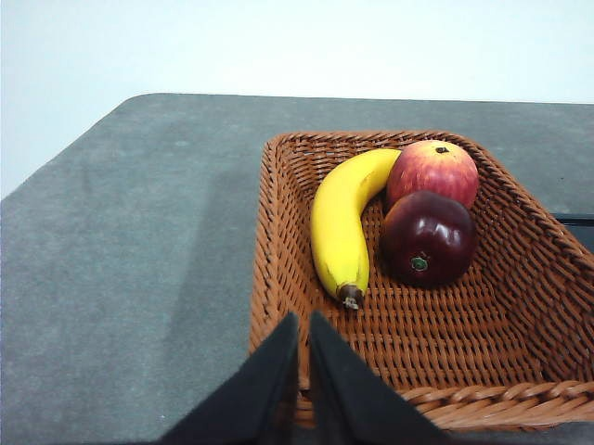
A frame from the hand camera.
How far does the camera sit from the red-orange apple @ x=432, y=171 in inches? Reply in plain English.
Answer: Roughly 12.4 in from the viewpoint.
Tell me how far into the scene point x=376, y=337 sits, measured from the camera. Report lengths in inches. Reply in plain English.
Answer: Close to 10.1 in.
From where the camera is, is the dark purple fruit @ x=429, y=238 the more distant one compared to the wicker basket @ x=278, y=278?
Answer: yes
